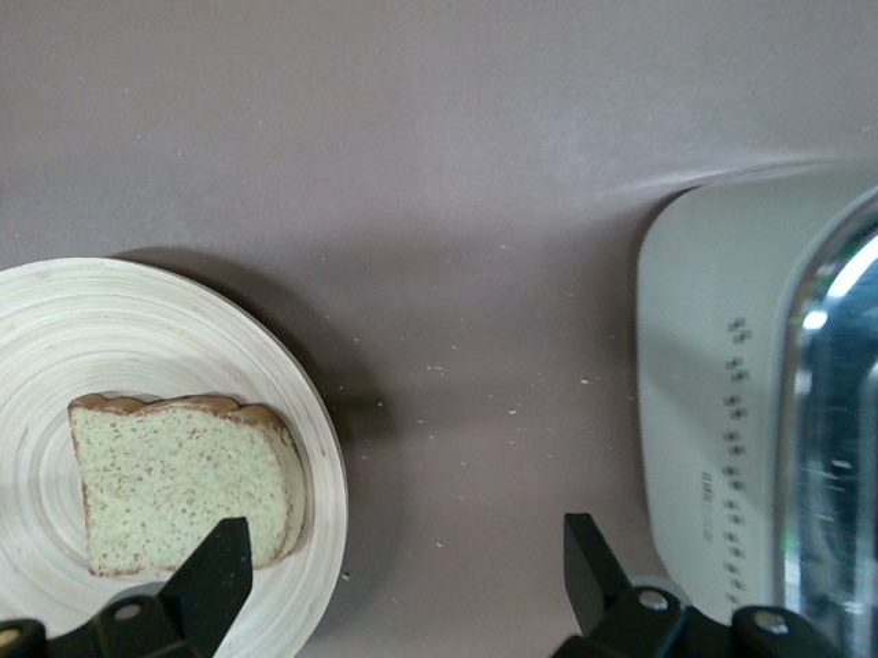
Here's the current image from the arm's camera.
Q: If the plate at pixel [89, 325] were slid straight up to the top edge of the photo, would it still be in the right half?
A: No.
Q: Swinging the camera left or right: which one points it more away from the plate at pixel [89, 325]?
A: Right.
